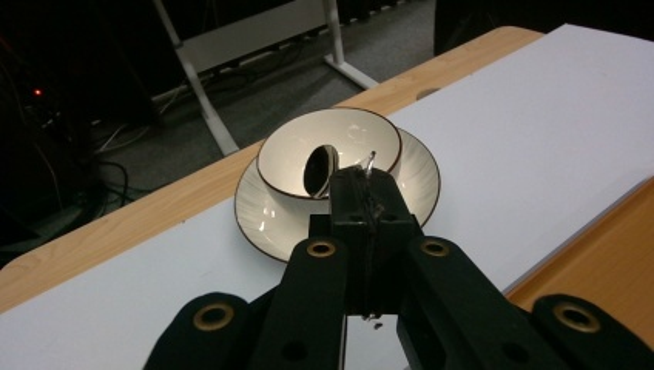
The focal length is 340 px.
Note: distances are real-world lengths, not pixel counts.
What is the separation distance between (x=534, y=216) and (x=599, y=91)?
0.703 feet

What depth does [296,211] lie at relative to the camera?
0.814 feet

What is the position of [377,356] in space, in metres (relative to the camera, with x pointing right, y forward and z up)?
(0.033, 0.221, -0.114)

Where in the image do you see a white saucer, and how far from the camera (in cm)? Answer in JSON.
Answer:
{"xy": [255, 208], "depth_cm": 30.6}

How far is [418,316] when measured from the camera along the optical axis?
0.246 feet

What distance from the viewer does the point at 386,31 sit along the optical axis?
213.3cm

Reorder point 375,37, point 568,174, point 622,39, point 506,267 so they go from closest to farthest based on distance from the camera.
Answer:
point 506,267, point 568,174, point 622,39, point 375,37

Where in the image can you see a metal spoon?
(321, 168)

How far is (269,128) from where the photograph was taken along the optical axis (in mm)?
1586

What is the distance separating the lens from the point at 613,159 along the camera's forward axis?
305 mm

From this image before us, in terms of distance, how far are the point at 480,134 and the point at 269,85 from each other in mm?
1677

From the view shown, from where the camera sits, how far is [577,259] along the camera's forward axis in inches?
9.40

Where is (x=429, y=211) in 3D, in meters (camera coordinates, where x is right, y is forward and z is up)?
(0.078, 0.256, -0.020)

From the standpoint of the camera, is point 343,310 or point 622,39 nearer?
point 343,310

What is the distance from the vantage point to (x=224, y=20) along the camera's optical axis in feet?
5.08

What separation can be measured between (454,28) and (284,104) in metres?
0.85

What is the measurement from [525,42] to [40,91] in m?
1.83

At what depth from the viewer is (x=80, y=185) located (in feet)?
4.22

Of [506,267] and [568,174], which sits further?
[568,174]
